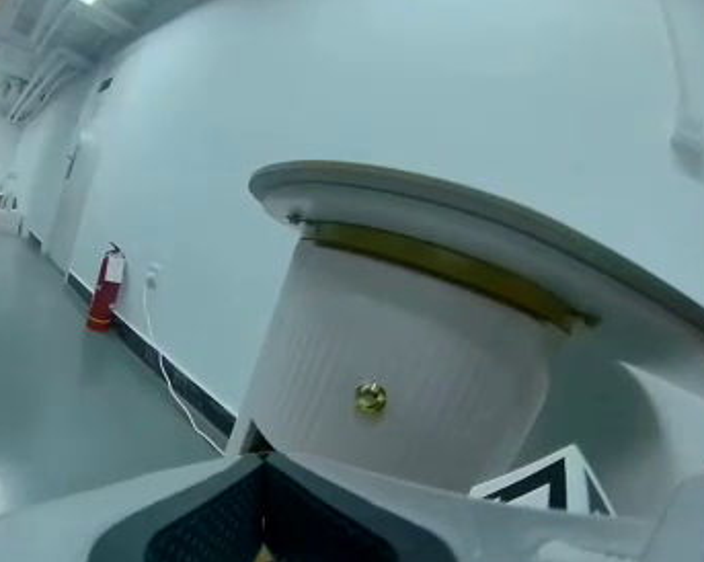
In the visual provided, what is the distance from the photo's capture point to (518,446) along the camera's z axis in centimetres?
26.3

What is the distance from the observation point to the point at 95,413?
74.0 cm

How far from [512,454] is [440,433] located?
3.27 inches

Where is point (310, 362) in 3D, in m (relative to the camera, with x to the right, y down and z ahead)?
(-0.038, 0.078, 0.290)

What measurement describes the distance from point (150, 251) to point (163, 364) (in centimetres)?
57.8

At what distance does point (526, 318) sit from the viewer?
0.267 metres

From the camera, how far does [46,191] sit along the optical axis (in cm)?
238.7

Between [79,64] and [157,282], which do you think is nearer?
[157,282]

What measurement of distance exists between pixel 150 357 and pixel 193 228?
2.090 ft

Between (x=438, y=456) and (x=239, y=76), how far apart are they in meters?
1.595

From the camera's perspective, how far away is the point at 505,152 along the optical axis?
2.614 ft

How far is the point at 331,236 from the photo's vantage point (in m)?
0.316

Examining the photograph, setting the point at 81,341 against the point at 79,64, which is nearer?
the point at 81,341

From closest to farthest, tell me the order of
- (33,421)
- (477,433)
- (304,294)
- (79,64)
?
(477,433) < (304,294) < (33,421) < (79,64)

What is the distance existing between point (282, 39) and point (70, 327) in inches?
69.11

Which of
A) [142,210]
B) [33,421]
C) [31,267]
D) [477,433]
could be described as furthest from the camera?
[31,267]

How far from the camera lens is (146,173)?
1.440 metres

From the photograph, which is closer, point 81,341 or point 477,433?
point 477,433

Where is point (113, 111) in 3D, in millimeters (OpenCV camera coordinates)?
(-1769, -1405, 1822)

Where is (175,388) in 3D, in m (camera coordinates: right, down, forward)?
(-0.717, 0.451, 1.094)

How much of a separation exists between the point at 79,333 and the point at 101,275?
32.7 centimetres

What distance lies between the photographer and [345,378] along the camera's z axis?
0.268 m

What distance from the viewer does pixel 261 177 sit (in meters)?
0.300
